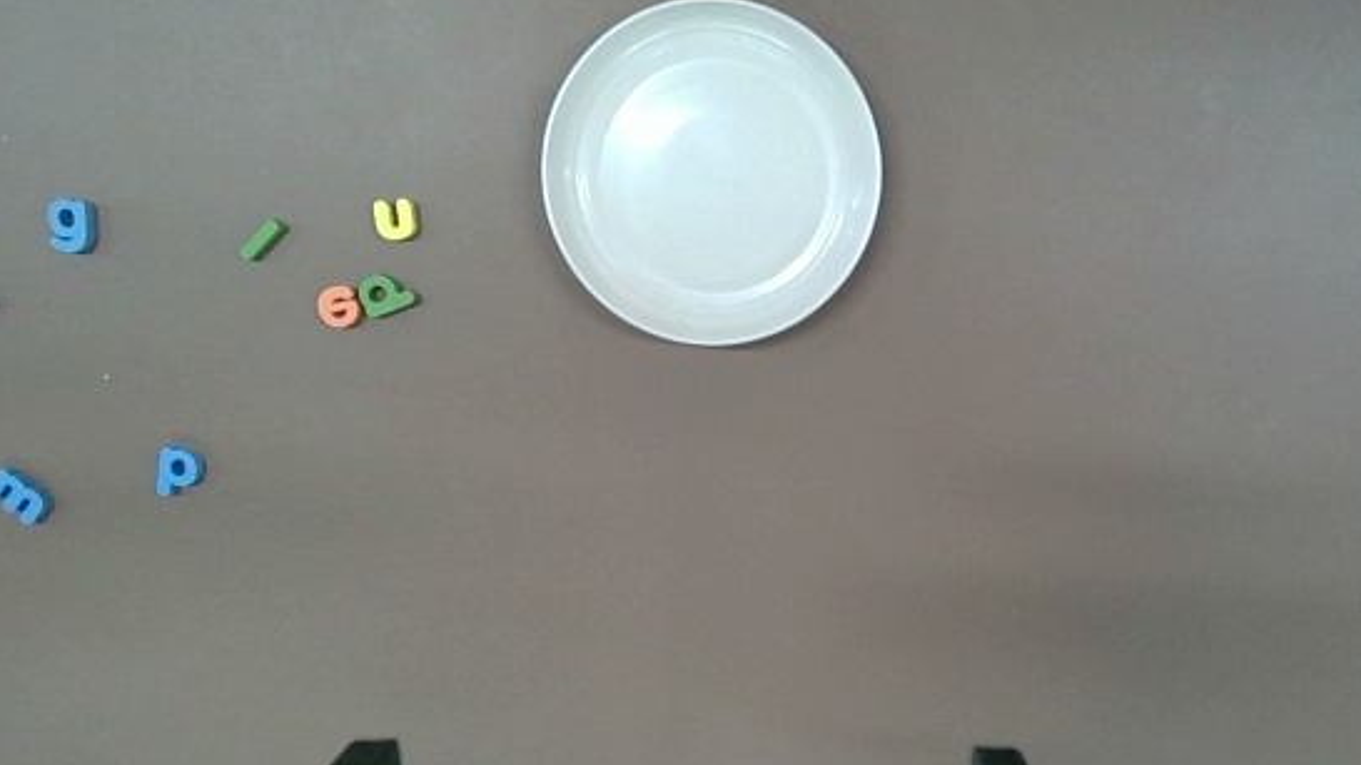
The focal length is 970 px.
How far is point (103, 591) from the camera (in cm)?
65.5
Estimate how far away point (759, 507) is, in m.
0.63
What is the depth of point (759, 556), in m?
0.64
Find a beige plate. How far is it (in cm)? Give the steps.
Location: (709, 173)
Edges: (587, 47), (834, 294)
Size in pixels = √((834 − 587)² + (294 − 47)²) = 349 px
True size ≈ 20.2 cm
Depth = focal length × true size ÷ size in pixels = 970 × 20.2 ÷ 349 = 56.1 cm
